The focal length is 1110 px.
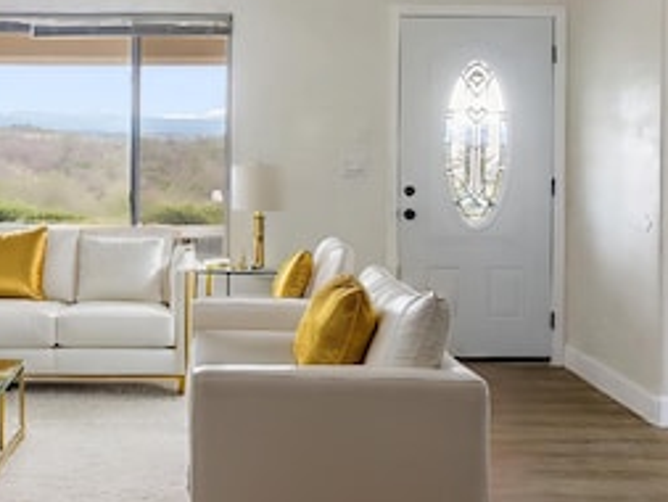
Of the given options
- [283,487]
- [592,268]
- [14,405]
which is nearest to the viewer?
[283,487]

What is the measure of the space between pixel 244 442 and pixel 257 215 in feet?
11.4

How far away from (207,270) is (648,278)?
7.27 ft

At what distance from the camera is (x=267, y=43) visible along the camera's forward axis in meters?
6.72

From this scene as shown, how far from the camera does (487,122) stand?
692 cm

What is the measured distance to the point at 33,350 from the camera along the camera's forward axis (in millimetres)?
5698

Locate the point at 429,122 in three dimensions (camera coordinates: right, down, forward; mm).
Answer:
(579, -794, 6885)

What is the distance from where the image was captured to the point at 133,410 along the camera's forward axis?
548 centimetres

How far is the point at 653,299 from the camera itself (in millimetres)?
5665

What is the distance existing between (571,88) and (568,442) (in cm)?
255

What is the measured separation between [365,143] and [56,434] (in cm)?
279

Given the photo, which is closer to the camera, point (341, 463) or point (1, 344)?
point (341, 463)

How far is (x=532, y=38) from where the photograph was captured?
22.7 feet

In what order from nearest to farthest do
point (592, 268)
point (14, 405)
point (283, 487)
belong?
point (283, 487), point (14, 405), point (592, 268)

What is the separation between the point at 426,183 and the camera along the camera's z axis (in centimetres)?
692

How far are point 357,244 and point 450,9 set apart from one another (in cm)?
156

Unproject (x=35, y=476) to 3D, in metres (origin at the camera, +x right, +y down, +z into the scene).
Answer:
(-1.16, 0.87, 4.28)

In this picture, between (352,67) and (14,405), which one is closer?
(14,405)

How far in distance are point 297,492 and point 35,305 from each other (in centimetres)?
332

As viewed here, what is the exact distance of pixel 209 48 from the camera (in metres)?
6.81

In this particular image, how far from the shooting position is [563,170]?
275 inches

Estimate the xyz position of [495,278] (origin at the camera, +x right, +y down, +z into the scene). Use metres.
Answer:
(0.98, 0.16, 7.03)
